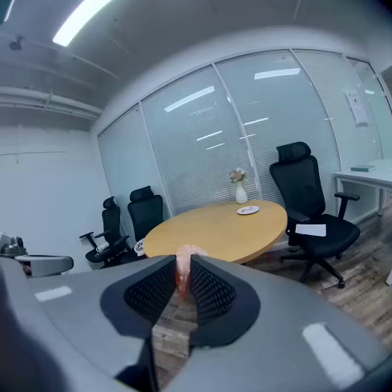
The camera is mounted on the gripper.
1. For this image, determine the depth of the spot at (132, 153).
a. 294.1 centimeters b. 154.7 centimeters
b. 154.7 centimeters
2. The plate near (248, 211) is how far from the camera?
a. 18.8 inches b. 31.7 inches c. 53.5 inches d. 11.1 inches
b. 31.7 inches
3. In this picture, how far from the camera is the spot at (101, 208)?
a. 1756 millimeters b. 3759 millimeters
a. 1756 millimeters
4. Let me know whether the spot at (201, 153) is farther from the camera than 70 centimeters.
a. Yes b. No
a. Yes
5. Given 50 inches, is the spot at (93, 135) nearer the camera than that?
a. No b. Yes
a. No
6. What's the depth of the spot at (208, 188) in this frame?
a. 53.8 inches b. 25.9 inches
a. 53.8 inches
